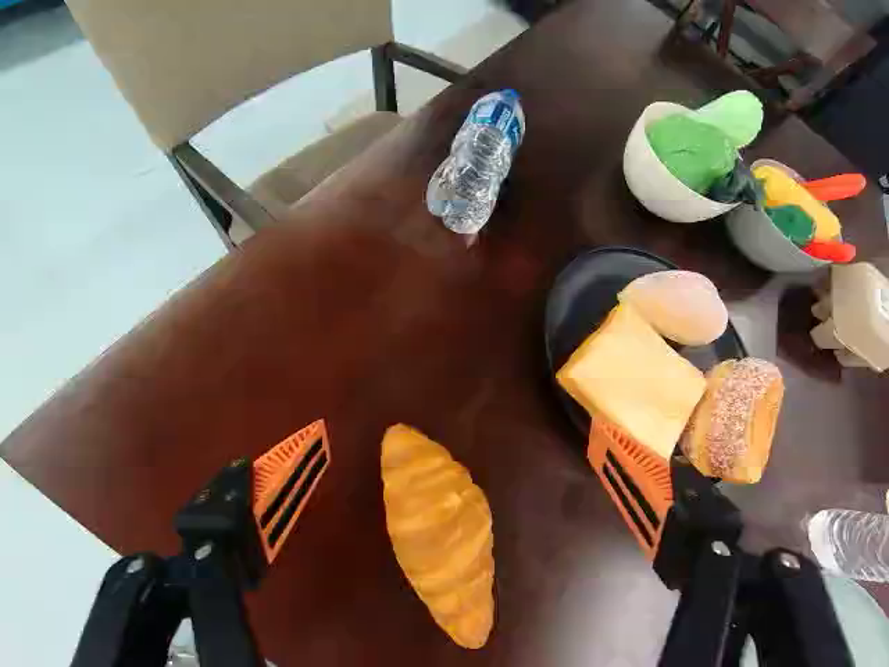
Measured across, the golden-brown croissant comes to 65 millimeters.
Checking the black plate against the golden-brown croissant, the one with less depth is the golden-brown croissant.
